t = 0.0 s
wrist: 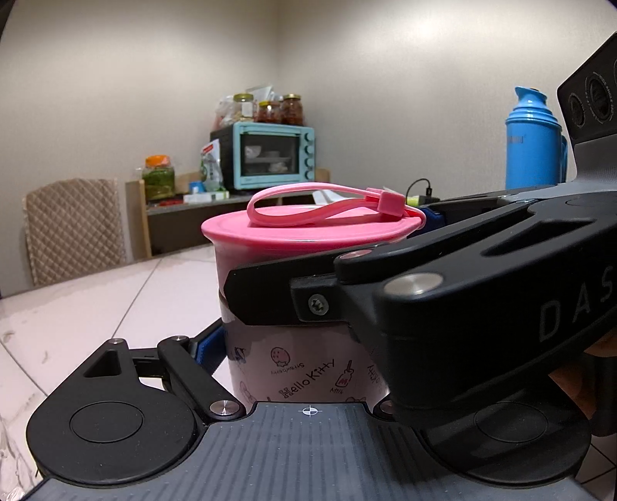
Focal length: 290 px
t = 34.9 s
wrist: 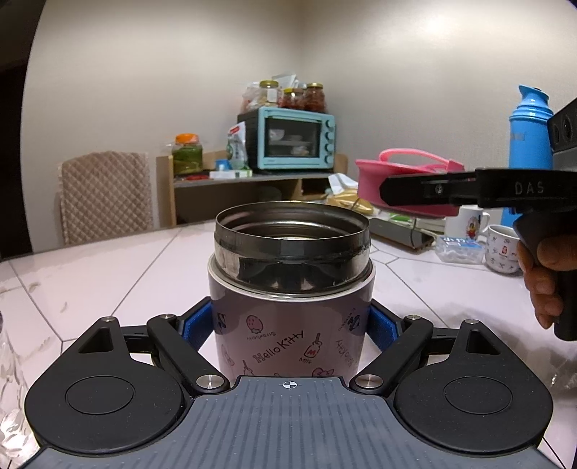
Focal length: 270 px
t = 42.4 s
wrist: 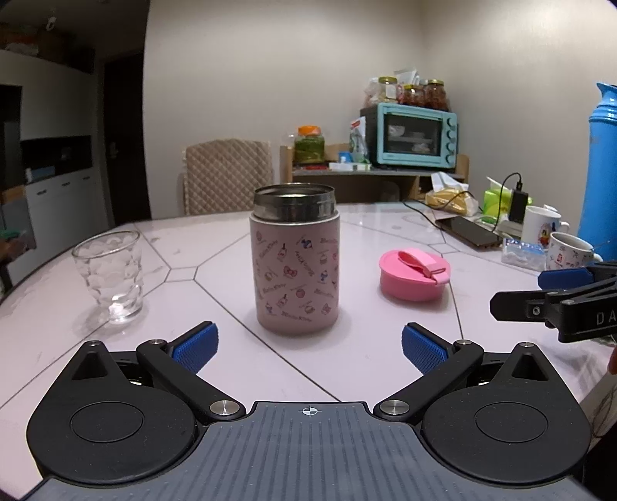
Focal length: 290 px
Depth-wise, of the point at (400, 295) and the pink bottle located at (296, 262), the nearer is the pink bottle located at (296, 262).
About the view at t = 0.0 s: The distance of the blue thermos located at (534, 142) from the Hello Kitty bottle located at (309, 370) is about 51.6 cm.
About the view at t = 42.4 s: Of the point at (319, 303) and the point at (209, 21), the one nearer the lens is the point at (319, 303).
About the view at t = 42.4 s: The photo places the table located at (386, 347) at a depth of 24.4 cm.
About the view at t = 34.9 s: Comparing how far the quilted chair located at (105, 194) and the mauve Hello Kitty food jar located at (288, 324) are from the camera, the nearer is the mauve Hello Kitty food jar.
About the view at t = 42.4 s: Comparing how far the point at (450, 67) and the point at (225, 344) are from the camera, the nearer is the point at (225, 344).
